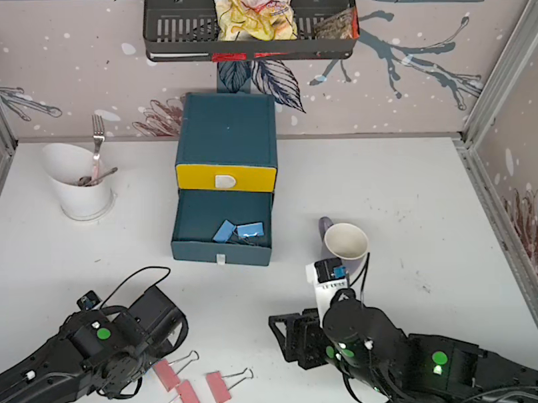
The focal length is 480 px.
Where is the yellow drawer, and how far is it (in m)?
(195, 177), 0.901 m
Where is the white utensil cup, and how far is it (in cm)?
(92, 198), 102.6 cm
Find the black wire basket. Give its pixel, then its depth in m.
(327, 33), 0.913 m
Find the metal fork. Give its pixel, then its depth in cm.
(99, 125), 104.3 cm
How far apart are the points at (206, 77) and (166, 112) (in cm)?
14.1
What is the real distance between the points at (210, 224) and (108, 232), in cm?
26.0
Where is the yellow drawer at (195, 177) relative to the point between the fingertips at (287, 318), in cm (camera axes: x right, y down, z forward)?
-14.9, -22.1, 14.2
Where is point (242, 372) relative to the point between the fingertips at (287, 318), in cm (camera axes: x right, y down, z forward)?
-6.5, 12.5, 9.9
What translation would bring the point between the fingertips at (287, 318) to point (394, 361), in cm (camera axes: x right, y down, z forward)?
9.1, -1.1, -20.8
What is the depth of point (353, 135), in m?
1.264
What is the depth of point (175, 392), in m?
0.839
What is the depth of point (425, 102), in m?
1.215
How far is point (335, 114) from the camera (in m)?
1.232
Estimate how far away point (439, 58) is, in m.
1.131
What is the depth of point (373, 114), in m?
1.234
